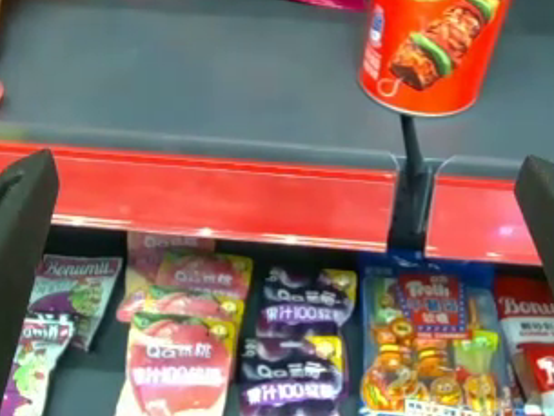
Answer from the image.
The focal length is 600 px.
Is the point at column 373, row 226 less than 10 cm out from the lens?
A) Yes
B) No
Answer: B
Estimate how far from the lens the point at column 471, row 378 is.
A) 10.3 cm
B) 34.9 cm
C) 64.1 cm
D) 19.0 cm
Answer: C
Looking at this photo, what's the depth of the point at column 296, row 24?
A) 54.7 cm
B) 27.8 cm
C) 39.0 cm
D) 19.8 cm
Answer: C
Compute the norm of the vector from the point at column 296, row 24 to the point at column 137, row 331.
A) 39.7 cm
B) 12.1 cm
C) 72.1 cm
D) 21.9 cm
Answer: A
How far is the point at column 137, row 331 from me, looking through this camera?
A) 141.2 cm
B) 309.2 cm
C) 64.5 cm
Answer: C
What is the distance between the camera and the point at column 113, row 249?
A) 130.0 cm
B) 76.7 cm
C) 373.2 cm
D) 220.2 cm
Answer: B
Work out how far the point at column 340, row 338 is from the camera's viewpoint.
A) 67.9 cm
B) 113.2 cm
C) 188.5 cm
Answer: A
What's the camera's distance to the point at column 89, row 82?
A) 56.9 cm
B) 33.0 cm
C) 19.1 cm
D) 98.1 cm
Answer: B
